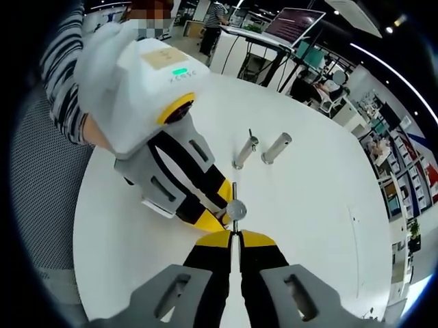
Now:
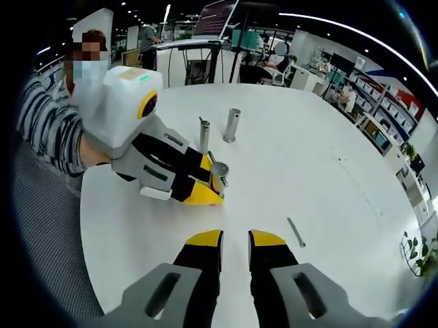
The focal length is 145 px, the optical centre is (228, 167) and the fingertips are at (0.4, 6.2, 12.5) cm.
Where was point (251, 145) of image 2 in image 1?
[285, 175]
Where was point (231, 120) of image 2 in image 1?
[278, 143]
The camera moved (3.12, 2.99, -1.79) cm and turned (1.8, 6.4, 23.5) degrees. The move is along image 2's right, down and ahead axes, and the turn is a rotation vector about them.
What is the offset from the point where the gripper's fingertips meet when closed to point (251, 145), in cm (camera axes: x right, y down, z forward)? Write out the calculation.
Match in image 1: (285, 175)
Lens distortion: too large to triangulate
Estimated depth ≈ 28.7 cm
Right of the camera = (x − centre x) × depth ÷ focal length = (251 − 228) × 28.7 ÷ 145 = 4.6 cm
Down from the camera = (y − centre y) × depth ÷ focal length = (145 − 167) × 28.7 ÷ 145 = -4.4 cm
From the fingertips = (right, down, depth) − fingertips = (4.6, -4.4, 28.7) − (0.4, 6.2, 12.5) = (4.2, -10.6, 16.2) cm
Between the fingers? no
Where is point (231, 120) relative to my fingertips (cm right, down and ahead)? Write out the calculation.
Match in image 1: (278, 143)
Lens distortion: too large to triangulate
Estimated depth ≈ 24.6 cm
Right of the camera ≈ 0.4 cm
Down from the camera ≈ -8.3 cm
From the fingertips = (right, down, depth) − fingertips = (0.4, -8.3, 24.6) − (0.4, 6.2, 12.5) = (0.0, -14.5, 12.1) cm
Between the fingers? no
